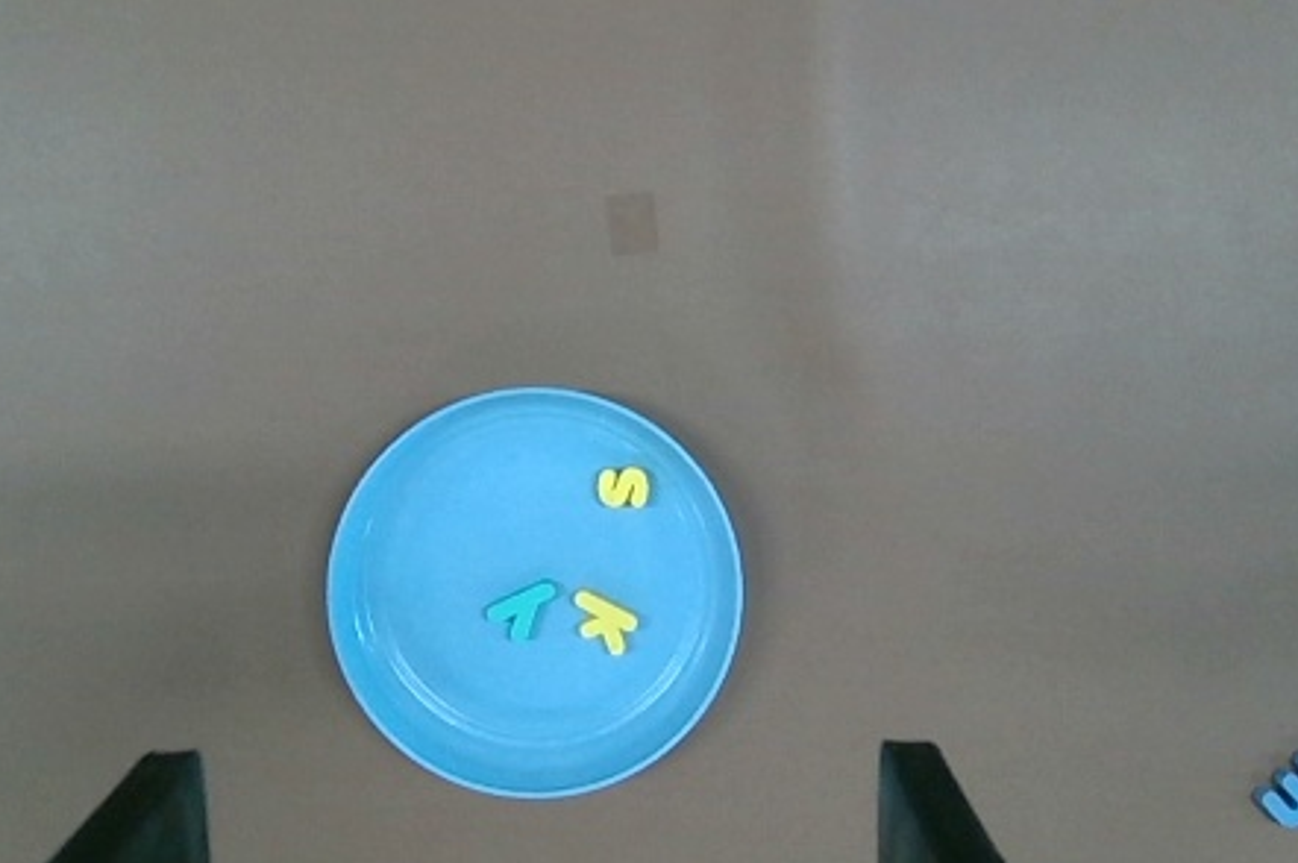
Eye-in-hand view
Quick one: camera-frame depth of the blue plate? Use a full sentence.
The camera's distance to the blue plate comes out to 560 mm.
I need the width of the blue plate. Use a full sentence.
Edge to edge, the blue plate spans 200 mm.
